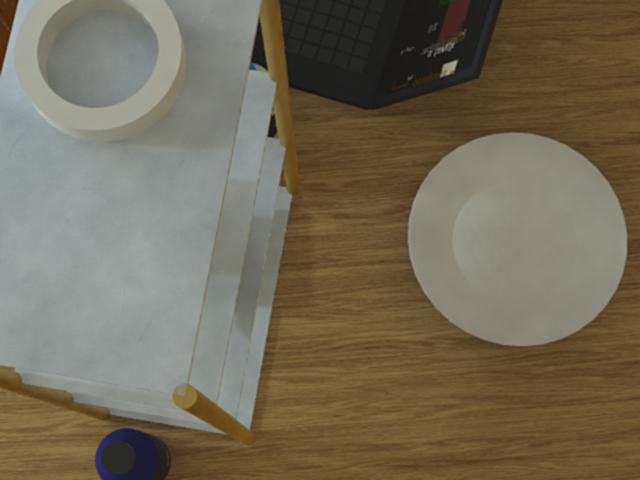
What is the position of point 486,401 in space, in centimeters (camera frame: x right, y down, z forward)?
(17.7, 17.2, 120.3)

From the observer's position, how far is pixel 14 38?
734 mm

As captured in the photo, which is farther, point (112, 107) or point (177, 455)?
point (177, 455)

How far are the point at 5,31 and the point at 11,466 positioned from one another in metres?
0.455

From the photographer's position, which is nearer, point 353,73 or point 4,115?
point 4,115

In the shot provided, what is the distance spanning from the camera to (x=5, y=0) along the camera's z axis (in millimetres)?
1152

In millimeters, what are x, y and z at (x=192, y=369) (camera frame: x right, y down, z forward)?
(-97, 98, 860)

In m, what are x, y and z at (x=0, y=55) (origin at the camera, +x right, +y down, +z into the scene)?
(-0.329, -0.190, 1.164)

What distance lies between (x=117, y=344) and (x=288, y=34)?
0.671 m

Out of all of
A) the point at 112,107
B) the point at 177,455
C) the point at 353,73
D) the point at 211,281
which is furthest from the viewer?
the point at 353,73

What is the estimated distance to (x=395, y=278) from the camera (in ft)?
4.046

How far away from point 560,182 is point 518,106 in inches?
3.97

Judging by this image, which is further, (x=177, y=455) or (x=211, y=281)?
(x=177, y=455)

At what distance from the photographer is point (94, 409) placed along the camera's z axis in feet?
3.679

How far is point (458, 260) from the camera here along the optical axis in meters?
1.233

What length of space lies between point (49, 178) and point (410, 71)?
0.574m

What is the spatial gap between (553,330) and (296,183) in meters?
0.315

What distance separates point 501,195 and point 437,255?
10.0cm

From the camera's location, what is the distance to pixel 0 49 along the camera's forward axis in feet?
3.810

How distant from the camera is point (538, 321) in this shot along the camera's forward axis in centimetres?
120.8

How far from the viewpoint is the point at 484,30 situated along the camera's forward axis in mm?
1095

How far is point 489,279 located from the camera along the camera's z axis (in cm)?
122.8

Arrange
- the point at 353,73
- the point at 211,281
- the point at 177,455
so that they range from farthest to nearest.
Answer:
the point at 353,73, the point at 177,455, the point at 211,281
